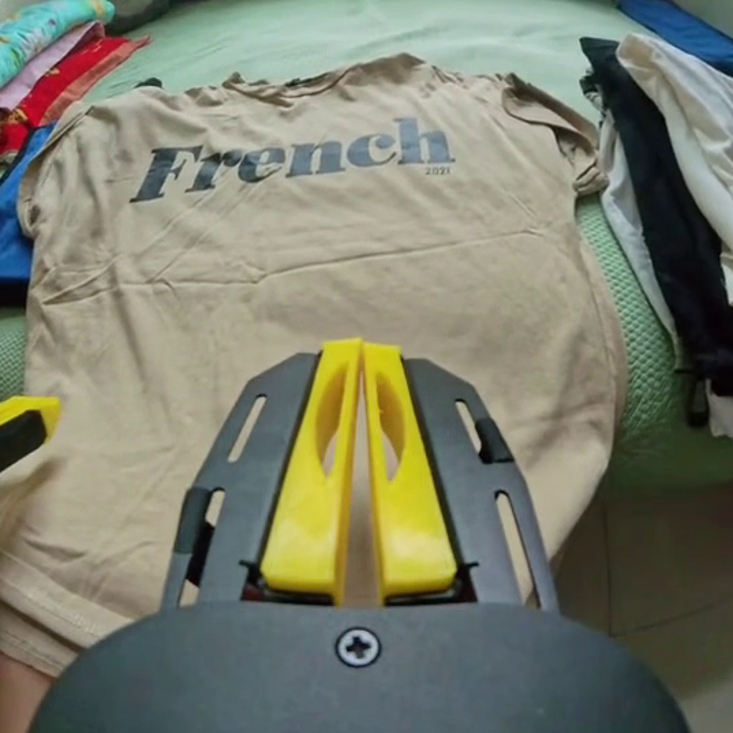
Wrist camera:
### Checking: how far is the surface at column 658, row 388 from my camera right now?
around 23.1 centimetres

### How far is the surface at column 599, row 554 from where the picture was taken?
around 56.9 centimetres

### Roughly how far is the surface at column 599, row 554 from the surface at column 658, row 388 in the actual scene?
around 51.3 centimetres

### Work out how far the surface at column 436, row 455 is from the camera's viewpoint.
around 8.0 centimetres

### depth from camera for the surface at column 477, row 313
around 25.3 centimetres

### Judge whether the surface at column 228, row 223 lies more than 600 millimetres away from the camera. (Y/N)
N

